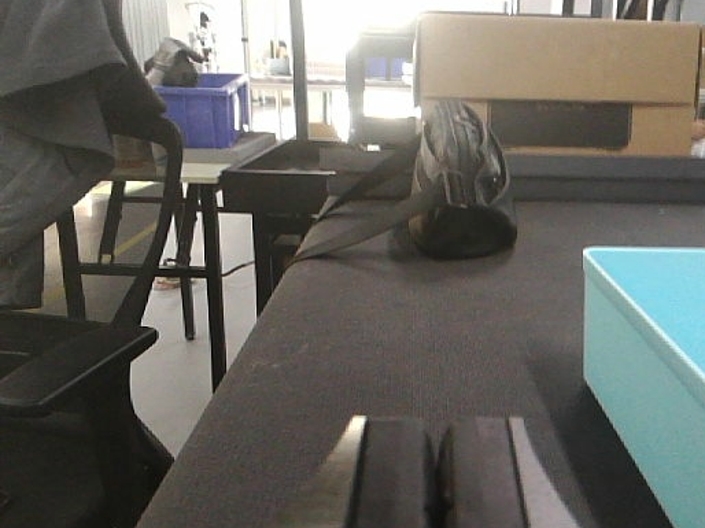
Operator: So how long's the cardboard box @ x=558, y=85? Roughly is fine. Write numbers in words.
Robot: Forty-eight centimetres.
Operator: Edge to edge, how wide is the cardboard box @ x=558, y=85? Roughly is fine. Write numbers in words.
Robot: Twenty-three centimetres.
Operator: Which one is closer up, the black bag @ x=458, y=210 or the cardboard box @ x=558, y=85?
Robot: The black bag.
